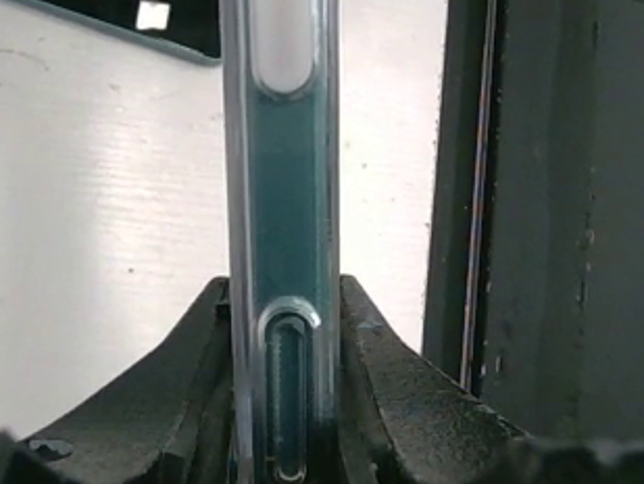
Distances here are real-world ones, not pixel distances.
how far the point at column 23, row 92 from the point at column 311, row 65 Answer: around 329 mm
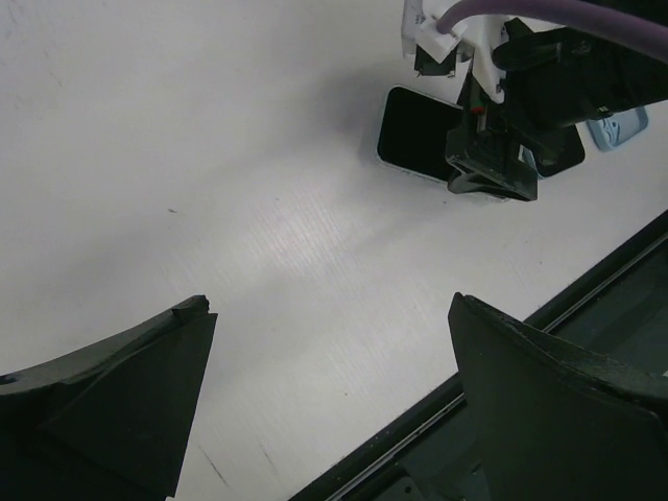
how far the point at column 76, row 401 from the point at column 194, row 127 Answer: around 321 mm
